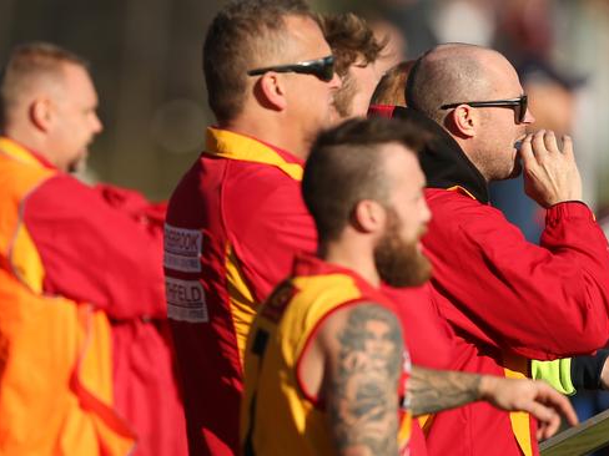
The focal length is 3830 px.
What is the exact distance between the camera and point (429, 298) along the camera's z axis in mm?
10600

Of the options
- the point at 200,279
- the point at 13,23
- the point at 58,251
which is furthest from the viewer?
the point at 13,23

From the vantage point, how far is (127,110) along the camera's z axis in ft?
212

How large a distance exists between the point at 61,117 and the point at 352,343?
254 inches

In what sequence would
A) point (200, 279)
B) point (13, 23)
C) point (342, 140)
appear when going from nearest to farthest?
point (342, 140)
point (200, 279)
point (13, 23)

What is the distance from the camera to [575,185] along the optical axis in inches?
428

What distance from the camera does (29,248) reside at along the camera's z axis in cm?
1384

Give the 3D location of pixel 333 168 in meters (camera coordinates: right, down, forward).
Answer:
(0.07, -0.14, 8.91)

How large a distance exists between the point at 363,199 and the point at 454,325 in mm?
2025

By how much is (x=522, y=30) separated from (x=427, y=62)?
1870cm

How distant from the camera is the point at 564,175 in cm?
1086

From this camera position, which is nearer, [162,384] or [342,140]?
[342,140]

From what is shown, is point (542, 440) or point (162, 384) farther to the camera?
point (162, 384)

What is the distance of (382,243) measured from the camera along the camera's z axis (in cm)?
893

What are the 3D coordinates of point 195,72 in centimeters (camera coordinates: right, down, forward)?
(-185, -264, 6501)

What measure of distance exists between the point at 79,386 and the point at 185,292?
3282 mm

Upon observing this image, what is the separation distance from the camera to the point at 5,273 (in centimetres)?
1382

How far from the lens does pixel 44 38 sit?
6302 centimetres

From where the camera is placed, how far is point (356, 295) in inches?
345

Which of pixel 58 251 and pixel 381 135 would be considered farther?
pixel 58 251

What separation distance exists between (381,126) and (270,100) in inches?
66.9

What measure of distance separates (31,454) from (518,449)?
10.2 feet

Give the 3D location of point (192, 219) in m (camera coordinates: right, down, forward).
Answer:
(-0.31, -0.02, 10.62)
